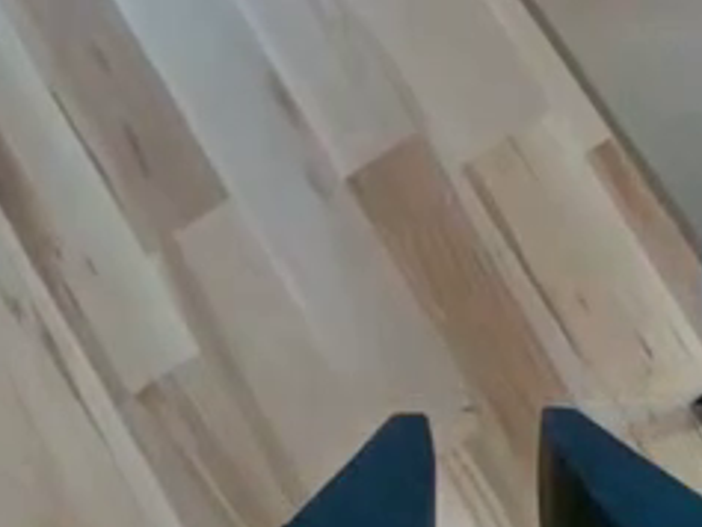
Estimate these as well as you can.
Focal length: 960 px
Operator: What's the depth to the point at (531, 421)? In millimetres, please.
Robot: Looks like 391 millimetres.
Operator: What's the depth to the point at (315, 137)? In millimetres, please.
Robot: Looks like 410 millimetres.
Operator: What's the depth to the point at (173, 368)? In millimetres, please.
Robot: Looks like 407 millimetres.
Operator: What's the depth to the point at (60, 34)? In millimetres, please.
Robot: Looks like 425 millimetres.
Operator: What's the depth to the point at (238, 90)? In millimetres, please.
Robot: Looks like 415 millimetres.
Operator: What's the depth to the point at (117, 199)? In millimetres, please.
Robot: Looks like 416 millimetres.
